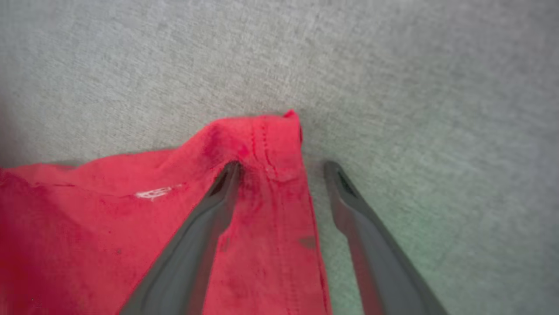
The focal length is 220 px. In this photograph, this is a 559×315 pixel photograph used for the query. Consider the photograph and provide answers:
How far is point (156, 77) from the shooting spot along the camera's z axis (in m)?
0.105

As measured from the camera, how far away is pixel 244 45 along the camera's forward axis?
95mm

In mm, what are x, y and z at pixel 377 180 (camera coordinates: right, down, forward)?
(43, 11, 92)

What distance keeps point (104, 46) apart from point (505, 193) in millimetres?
203

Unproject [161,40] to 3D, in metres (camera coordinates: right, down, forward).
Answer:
(-0.057, -0.056, 0.103)

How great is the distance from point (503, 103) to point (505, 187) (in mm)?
34

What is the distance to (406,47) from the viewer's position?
0.084 metres

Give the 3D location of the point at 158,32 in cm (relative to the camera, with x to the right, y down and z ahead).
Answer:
(-5.9, -6.0, 10.2)

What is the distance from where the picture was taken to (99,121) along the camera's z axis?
0.116 meters

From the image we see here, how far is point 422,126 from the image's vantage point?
0.086 metres

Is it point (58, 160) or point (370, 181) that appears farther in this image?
point (58, 160)

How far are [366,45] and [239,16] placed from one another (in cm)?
5.7

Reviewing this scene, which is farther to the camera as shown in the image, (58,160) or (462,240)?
(58,160)

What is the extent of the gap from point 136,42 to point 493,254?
195mm

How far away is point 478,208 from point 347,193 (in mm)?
59

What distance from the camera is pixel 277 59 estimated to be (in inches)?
3.67

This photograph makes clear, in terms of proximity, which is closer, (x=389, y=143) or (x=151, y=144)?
(x=389, y=143)

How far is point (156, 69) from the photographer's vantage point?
0.105 meters

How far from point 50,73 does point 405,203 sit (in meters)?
0.204

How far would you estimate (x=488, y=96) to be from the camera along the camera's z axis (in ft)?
0.265

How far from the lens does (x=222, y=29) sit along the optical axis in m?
0.096
